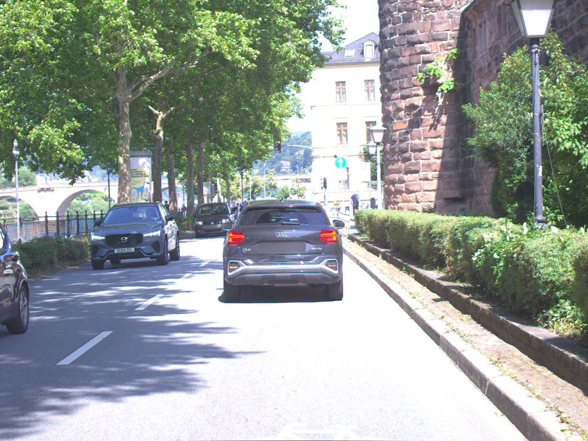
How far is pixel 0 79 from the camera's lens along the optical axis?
5487 centimetres

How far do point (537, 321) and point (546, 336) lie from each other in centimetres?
115

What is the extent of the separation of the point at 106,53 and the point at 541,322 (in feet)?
159

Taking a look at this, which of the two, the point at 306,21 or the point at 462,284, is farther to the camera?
the point at 306,21

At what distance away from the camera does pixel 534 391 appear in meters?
8.91

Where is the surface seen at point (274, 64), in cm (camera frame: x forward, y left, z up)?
(5781, 89, 711)

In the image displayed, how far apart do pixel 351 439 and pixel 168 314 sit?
8986mm

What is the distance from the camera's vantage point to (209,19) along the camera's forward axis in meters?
48.2

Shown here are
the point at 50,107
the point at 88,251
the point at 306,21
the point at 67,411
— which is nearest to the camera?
the point at 67,411

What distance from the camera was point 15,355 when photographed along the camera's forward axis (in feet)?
41.9

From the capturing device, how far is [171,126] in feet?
219

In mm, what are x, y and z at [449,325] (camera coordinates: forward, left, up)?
(13636, -1682, -1129)

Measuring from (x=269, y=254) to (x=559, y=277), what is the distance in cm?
741

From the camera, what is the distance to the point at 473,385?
10.2 metres

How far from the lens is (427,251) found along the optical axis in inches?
884

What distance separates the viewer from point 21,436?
819 cm

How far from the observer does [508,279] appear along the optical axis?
13151mm

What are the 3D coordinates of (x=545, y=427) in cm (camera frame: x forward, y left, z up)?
(780, -155, -127)

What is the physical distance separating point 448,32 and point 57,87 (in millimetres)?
15791

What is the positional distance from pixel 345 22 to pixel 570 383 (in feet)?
155

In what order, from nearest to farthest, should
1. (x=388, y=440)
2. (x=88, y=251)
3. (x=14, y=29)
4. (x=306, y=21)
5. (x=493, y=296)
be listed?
(x=388, y=440)
(x=493, y=296)
(x=88, y=251)
(x=14, y=29)
(x=306, y=21)

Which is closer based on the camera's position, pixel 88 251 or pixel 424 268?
pixel 424 268

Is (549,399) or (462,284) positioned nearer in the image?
(549,399)
